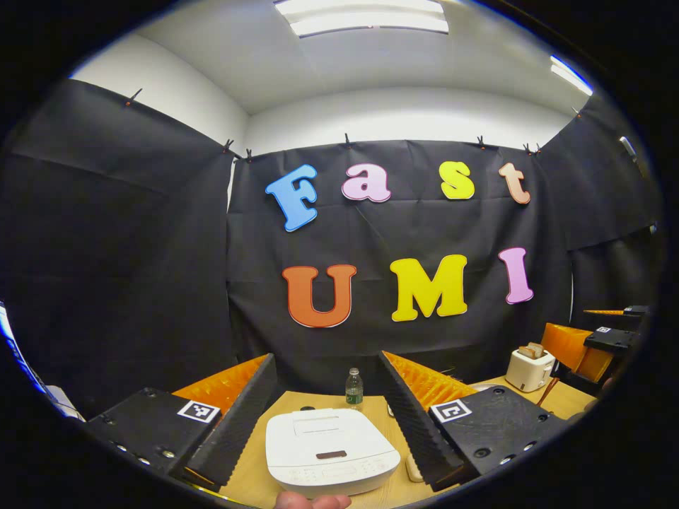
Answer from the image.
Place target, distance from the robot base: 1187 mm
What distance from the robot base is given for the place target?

The place target is given as 1187 mm from the robot base.

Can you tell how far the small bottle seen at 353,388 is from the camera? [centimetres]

57.1 cm

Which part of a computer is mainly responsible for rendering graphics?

The graphics processing unit (GPU)

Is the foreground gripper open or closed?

Open

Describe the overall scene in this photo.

A wide fisheye view shows a light wooden table with a white rice-cooker-like appliance, a clear bottle and a white toaster with bread in it. Black cloth hangs on the walls behind, with colourful letters spelling "Fast UMI". Black and orange gripper fingers with square markers reach in from the bottom, and part of another similar gripper is at the right.

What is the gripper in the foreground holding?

Nothing

